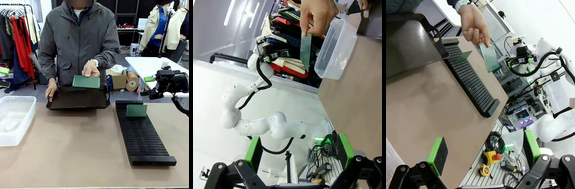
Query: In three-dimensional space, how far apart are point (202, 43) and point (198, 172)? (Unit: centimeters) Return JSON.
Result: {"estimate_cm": 247}
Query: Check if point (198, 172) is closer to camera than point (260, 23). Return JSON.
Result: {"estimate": true}
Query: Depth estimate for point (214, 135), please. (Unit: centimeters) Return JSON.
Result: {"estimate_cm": 235}
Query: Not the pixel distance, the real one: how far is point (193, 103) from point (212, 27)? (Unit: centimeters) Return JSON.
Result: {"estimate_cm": 149}
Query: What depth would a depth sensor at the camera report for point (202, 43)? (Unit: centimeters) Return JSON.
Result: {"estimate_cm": 216}
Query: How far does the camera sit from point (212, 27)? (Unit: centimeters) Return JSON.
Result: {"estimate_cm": 232}
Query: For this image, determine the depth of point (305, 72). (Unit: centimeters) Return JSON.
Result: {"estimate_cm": 208}
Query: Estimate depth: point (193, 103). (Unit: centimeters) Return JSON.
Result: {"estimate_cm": 205}
